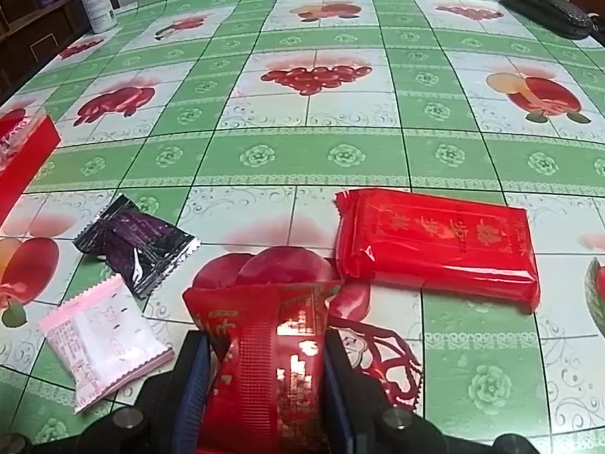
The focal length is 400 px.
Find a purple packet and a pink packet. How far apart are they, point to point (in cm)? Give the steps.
Purple packet: pixel (135, 243), depth ≈ 21.1 cm
Pink packet: pixel (100, 345), depth ≈ 17.0 cm
Offset across the image ≈ 4.7 cm
Depth offset = 21.1 − 17.0 = 4.1 cm
Total distance = √(offset across the image² + depth offset²) = √(4.7² + 4.1²) = 6.2 cm
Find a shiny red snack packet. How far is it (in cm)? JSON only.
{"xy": [271, 377], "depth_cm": 10.0}
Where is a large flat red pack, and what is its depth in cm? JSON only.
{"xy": [433, 241], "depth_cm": 17.5}
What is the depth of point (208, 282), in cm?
20.4
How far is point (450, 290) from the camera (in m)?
0.169
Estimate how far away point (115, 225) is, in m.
0.214
